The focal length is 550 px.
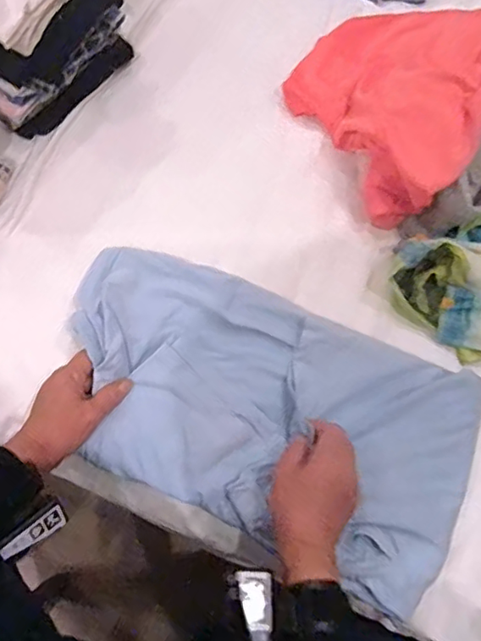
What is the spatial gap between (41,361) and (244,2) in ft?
1.860

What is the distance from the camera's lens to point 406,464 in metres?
0.554

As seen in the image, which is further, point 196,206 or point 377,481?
point 196,206

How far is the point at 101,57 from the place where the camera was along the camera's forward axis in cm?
69.2

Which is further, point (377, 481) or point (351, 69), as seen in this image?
point (351, 69)

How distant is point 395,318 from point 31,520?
16.58 inches

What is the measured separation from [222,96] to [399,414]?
0.448 metres

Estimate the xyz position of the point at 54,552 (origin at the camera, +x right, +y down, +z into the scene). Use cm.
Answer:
(-32.6, 40.8, 94.9)

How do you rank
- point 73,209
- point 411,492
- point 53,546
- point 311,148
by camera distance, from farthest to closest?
point 53,546 → point 311,148 → point 73,209 → point 411,492

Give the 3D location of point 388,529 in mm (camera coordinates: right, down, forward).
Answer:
(133, 193, 538)

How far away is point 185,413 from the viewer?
562mm

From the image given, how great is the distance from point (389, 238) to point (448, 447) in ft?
0.779

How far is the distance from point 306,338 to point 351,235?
0.471 feet

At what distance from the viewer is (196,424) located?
55.9 cm

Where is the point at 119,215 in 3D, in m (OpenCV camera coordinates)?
(-0.145, -0.125, 0.646)

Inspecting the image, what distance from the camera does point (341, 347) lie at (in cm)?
59.1

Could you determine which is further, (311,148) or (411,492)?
(311,148)

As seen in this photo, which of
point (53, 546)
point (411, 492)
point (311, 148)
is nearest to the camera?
point (411, 492)

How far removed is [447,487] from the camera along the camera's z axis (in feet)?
1.802

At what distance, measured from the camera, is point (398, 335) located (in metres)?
0.616

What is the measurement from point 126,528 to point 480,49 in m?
0.906

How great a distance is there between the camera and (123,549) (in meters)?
0.986

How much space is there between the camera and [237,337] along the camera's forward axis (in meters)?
0.595
